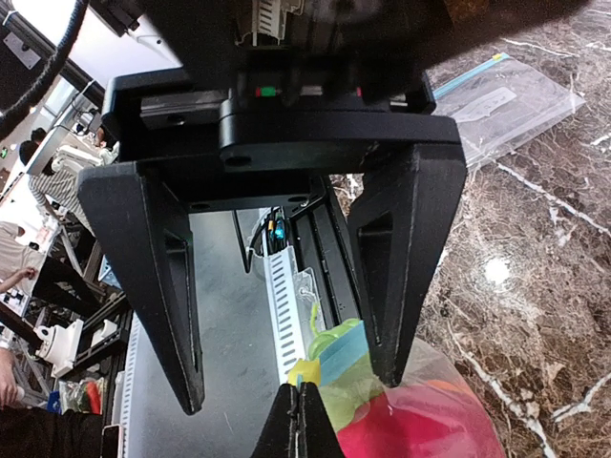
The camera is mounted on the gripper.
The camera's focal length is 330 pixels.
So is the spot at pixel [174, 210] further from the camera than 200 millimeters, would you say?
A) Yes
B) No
B
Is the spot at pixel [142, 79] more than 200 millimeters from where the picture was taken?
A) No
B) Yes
A
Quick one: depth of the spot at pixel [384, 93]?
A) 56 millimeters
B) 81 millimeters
B
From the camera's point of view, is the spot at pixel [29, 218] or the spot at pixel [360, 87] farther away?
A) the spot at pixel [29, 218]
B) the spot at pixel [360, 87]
A
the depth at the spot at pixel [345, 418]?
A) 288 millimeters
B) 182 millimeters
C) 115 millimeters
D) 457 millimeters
C
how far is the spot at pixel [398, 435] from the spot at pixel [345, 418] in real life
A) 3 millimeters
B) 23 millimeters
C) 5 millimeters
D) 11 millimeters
B
